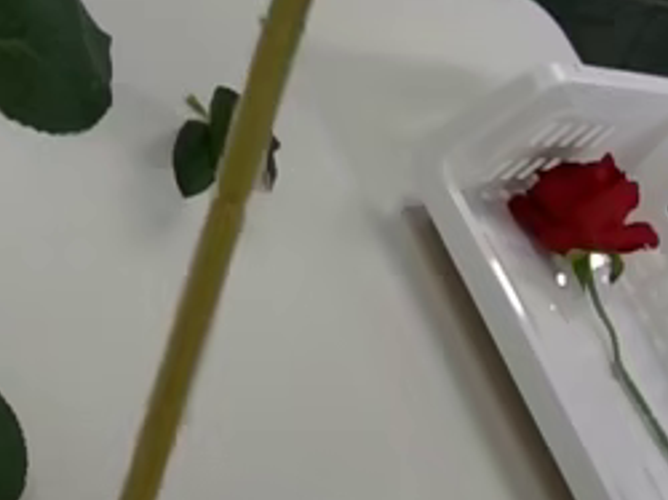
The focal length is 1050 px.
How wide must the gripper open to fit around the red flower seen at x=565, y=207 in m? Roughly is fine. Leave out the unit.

0.08

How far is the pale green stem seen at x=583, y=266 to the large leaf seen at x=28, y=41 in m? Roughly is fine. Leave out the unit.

0.45

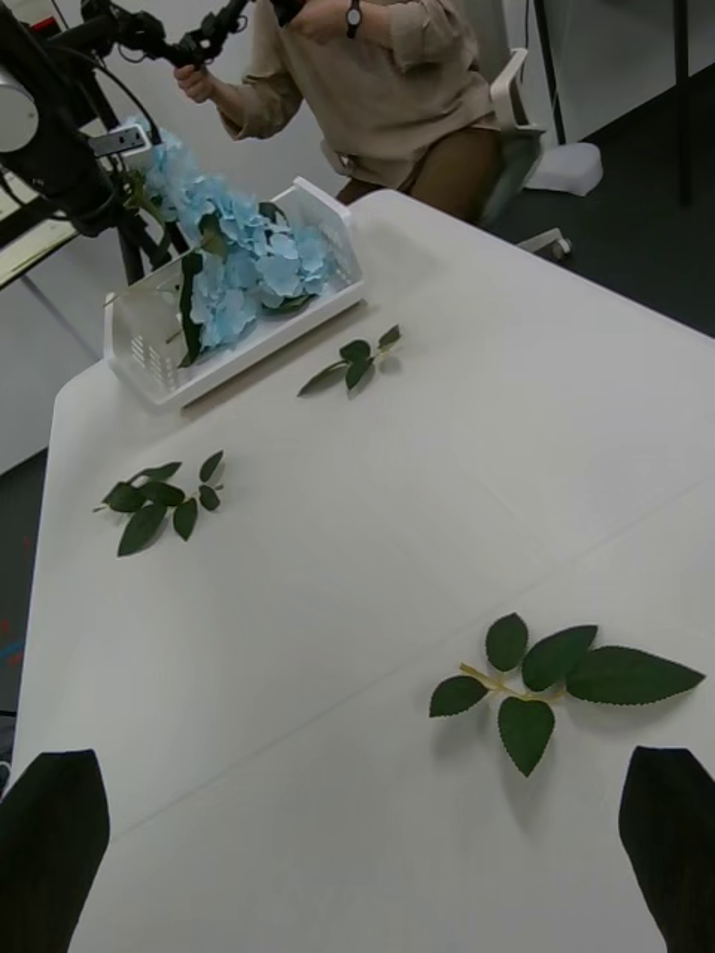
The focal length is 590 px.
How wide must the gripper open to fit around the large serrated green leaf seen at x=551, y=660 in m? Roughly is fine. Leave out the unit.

0.03

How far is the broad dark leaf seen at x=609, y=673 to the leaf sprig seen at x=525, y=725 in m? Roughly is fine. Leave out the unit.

0.06

